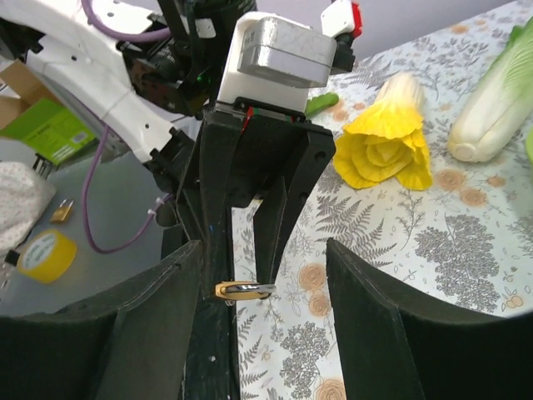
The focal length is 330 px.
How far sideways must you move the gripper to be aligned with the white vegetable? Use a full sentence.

Taken left-right from the claw, the white vegetable is located 30.0 centimetres right.

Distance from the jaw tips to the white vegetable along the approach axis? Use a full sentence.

Along the gripper's pointing direction, the white vegetable lies ahead of the fingertips by 28.7 centimetres.

